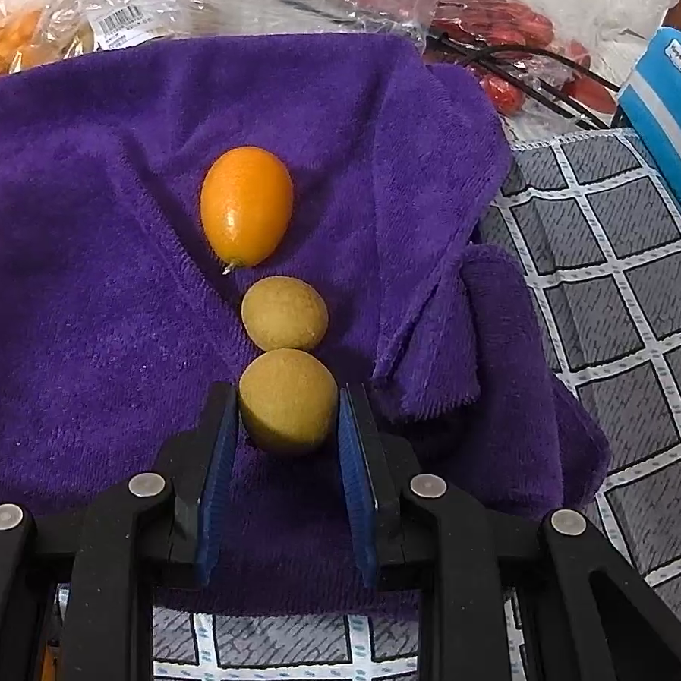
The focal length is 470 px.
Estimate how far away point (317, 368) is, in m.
0.116
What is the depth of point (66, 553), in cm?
6.3
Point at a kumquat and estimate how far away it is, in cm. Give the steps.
Pixel: (247, 204)
Edges: (239, 146), (255, 266)
Apparent size = sqrt((255 - 239)^2 + (266 - 146)^2) = 121 px
Actual size ≈ 4.0 cm
Distance from the camera = focal length * actual size / apparent size = 470 * 4.0 / 121 = 15.5 cm
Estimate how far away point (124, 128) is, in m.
0.198
